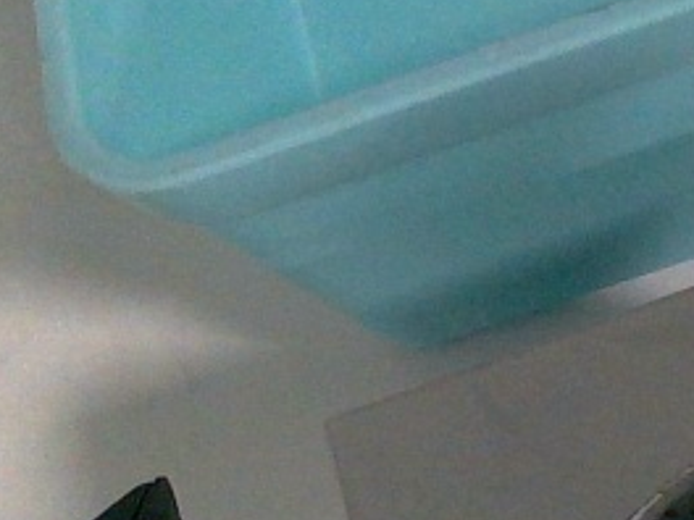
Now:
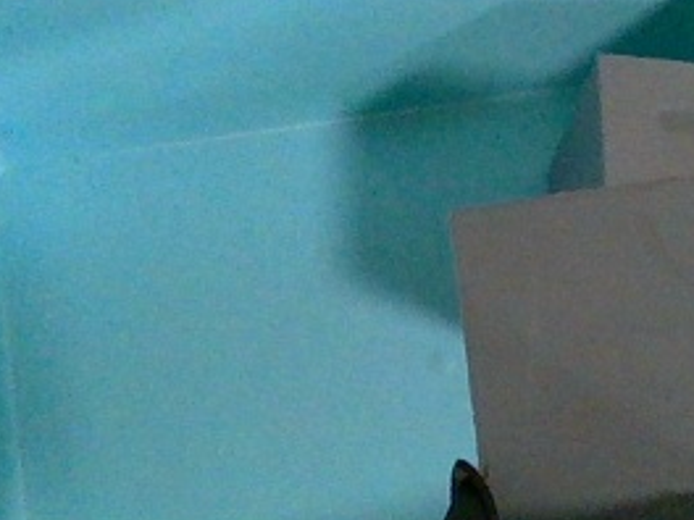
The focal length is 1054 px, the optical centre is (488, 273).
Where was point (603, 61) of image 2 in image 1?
out of view
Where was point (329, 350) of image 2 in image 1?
out of view
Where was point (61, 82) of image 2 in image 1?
out of view
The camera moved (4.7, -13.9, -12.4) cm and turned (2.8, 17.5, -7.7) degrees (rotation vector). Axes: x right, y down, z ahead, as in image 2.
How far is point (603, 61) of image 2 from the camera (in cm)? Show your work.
Match in image 1: out of view, so can't triangulate
Depth by eye ~ 35.9 cm
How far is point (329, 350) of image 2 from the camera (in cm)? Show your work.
Match in image 1: out of view, so can't triangulate
Depth by eye ~ 38.4 cm
